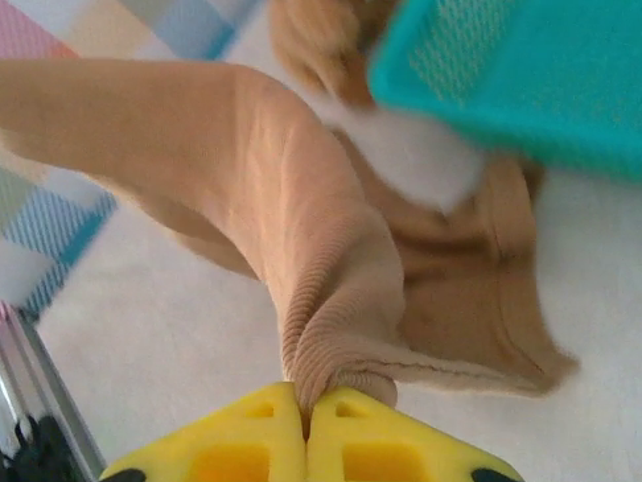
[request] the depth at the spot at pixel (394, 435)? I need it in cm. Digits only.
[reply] 7.3
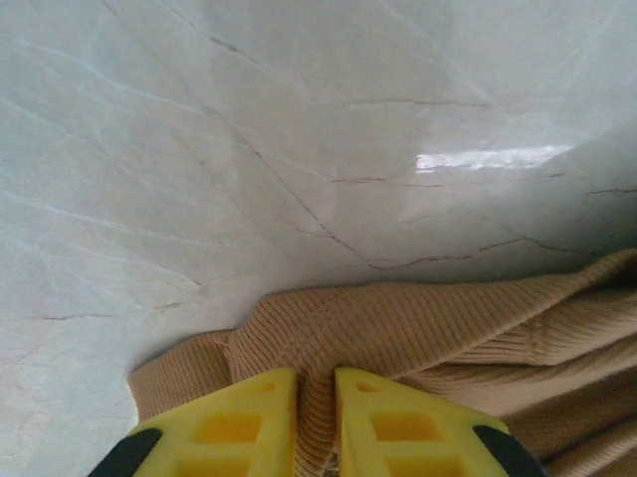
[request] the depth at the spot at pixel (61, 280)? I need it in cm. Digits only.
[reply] 10.6
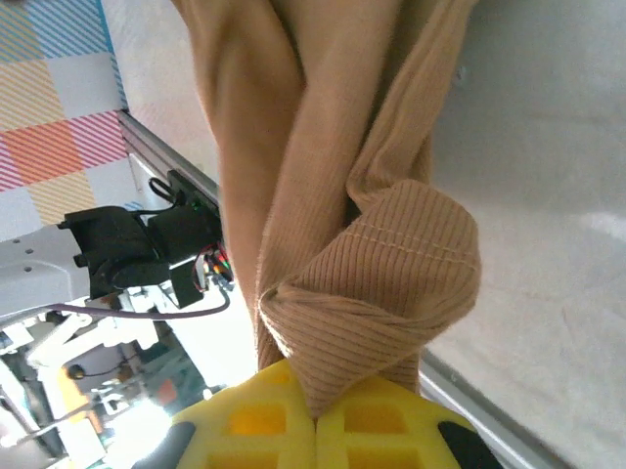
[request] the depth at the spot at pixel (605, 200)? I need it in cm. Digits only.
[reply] 13.8
